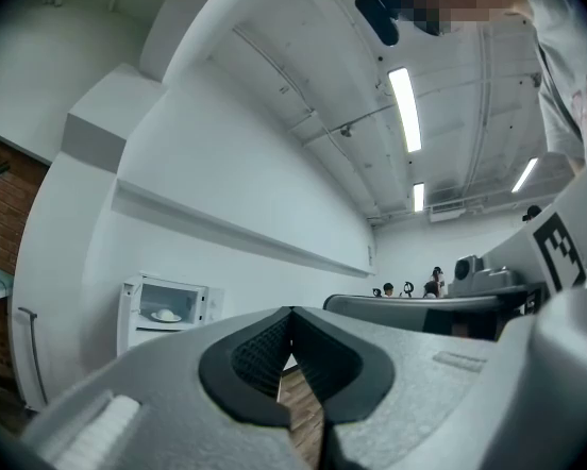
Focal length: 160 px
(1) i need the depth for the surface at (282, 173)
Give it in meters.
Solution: 1.75 m
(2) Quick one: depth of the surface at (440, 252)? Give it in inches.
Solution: 142 in
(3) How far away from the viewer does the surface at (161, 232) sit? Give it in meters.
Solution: 0.90 m
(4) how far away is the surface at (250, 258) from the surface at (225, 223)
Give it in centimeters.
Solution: 42 cm
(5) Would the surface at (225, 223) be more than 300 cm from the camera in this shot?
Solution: Nope
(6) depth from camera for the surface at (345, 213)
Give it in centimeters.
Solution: 315 cm
